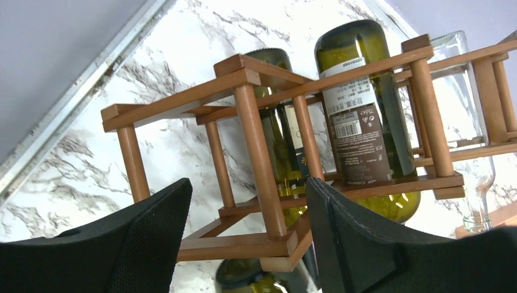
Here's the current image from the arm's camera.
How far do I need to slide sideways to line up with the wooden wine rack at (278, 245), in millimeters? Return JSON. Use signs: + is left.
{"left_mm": -17}
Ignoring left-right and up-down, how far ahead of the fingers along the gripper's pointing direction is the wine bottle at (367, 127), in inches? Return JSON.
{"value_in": 3.7}
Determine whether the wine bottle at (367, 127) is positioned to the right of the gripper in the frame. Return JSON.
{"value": true}
